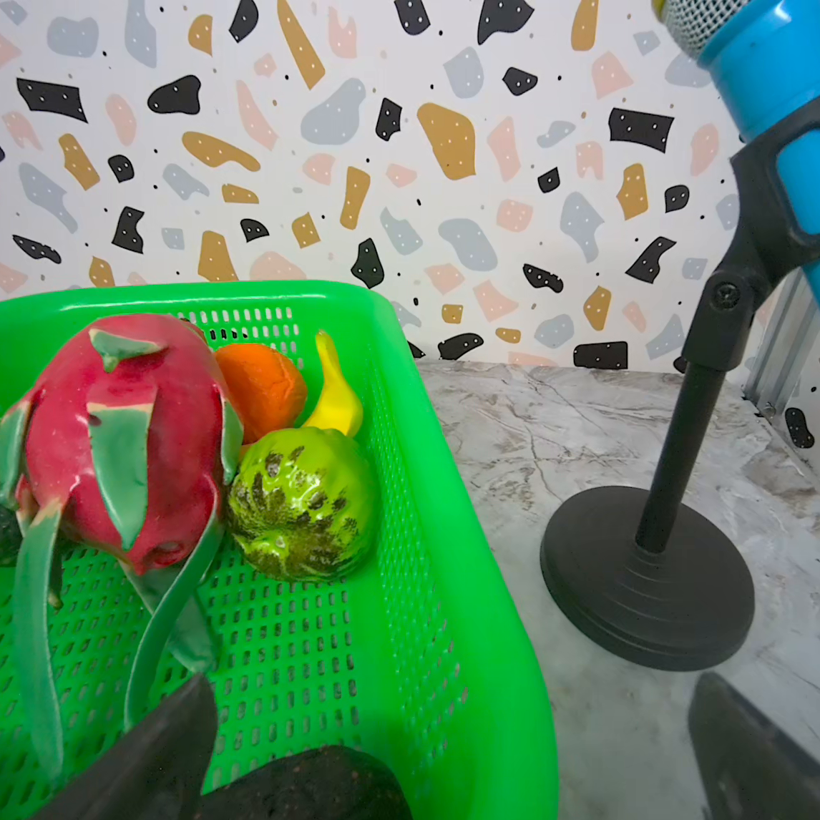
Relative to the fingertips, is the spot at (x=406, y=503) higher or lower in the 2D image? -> Higher.
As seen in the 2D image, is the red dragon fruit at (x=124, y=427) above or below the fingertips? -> Above.
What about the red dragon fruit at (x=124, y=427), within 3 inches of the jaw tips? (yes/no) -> No.
